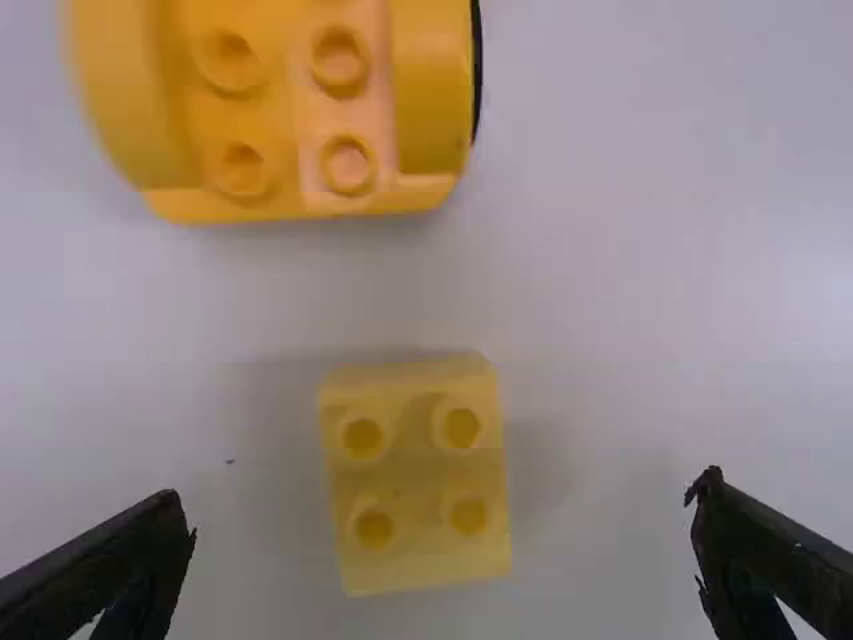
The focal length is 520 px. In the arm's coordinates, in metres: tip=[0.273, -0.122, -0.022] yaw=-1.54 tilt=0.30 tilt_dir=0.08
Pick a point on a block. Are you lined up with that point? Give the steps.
Block: at (413, 430)
Going straight down, the gripper lands at: (440, 514)
Gap right in the picture ≈ -0.004 m
Gap up in the picture ≈ 0.017 m
Picture right, in the arm's axes = (cos(yaw), sin(yaw)) = (cos(-1.54), sin(-1.54)) = (0.031, -1.000)
Picture up, in the arm's axes = (-sin(yaw), cos(yaw)) = (1.000, 0.031)
Move = gap right × picture right + gap up × picture up = -0.004 × (0.031, -1.000) + 0.017 × (1.000, 0.031) = (0.017, 0.005) m
New position = tip + move = (0.273, -0.122) + (0.017, 0.005) = (0.290, -0.117) m
Distance to move = √(0.017² + 0.005²) = 0.018 m
Lined up (within 0.02 m)? 0.018 < 0.02, so yes
